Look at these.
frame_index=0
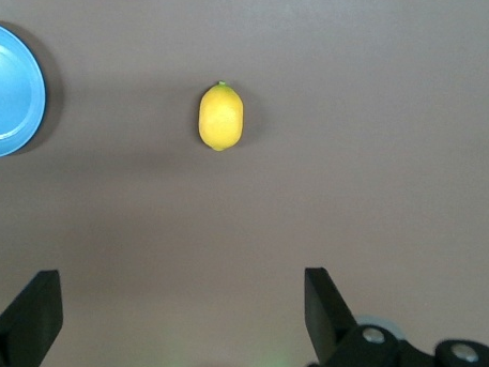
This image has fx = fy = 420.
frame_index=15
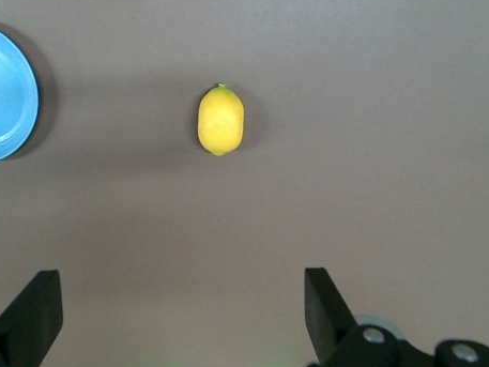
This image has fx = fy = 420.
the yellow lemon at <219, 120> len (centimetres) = 9.3
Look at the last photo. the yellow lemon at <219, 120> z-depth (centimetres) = 51.3
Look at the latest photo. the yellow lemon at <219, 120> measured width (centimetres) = 6.0
